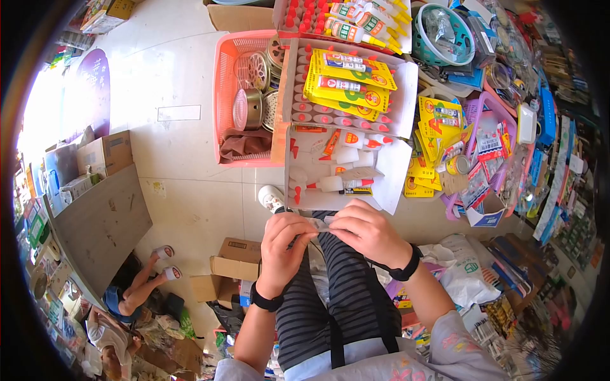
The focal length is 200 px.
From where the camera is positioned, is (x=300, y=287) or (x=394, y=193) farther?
(x=300, y=287)

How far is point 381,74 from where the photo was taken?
12.43 inches

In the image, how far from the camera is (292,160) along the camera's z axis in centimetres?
49.6

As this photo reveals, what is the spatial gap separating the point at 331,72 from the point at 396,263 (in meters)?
0.33

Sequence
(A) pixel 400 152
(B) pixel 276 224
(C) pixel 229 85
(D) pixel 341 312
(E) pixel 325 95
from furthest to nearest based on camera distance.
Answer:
(C) pixel 229 85, (D) pixel 341 312, (A) pixel 400 152, (E) pixel 325 95, (B) pixel 276 224

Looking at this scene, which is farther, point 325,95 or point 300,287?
point 300,287

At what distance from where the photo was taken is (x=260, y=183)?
3.240ft

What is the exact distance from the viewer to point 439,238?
4.524ft

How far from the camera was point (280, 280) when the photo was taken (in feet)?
0.87

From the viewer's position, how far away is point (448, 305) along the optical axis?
252 millimetres

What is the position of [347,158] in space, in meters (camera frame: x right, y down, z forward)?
(0.088, -0.089, 0.477)

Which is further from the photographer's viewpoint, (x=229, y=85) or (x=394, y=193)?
(x=229, y=85)

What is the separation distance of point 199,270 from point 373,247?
145.6 centimetres

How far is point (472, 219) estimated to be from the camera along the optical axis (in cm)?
48.1

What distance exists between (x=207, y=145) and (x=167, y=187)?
395mm

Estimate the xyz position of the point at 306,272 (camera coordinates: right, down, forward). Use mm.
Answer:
(-20, 267, 633)

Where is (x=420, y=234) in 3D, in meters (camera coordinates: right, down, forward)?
(0.836, 0.307, 1.319)

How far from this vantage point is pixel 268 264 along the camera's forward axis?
0.26 meters

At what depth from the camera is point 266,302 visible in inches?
10.66

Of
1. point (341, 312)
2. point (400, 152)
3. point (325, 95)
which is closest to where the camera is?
point (325, 95)

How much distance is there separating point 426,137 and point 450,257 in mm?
1211

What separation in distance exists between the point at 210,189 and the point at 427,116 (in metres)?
1.04

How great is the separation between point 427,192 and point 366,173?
0.19 m
